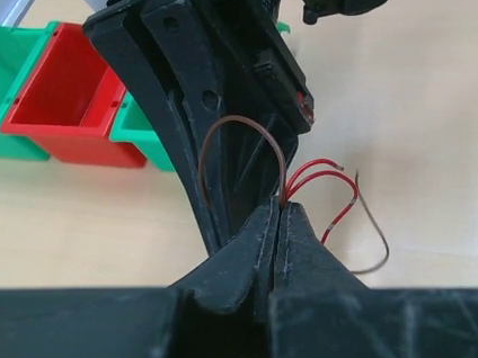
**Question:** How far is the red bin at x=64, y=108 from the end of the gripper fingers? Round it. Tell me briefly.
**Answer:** The gap between the jaw tips and the red bin at x=64, y=108 is about 0.41 m.

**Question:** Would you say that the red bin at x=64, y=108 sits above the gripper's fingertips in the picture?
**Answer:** Yes.

